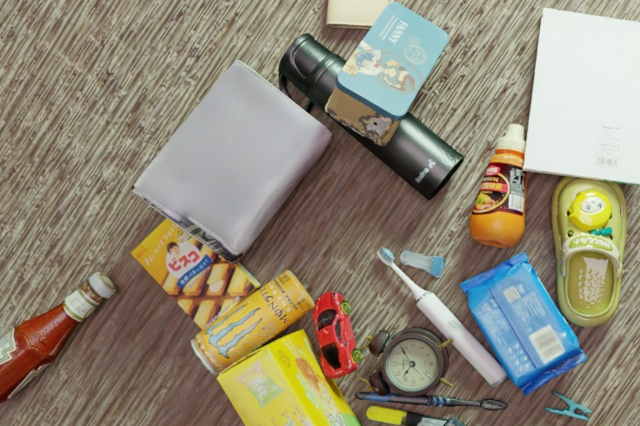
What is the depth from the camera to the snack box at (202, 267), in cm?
98.9
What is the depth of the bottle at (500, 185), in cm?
96.1
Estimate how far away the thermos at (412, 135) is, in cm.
96.9
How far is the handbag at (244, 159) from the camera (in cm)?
94.1
